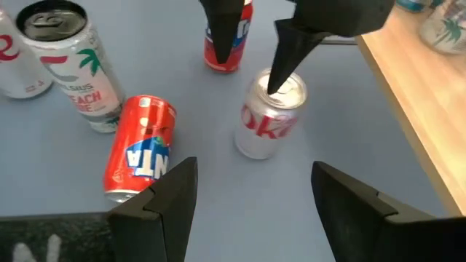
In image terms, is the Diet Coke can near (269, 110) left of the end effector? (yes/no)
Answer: no
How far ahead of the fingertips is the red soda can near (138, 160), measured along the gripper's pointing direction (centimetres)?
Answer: 12.1
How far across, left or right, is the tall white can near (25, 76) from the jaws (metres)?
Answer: left 0.283
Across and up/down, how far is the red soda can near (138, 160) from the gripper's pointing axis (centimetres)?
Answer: left 11.1, down 5.6
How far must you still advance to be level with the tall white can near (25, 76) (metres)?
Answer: 0.211
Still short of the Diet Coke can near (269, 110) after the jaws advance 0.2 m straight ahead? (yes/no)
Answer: no
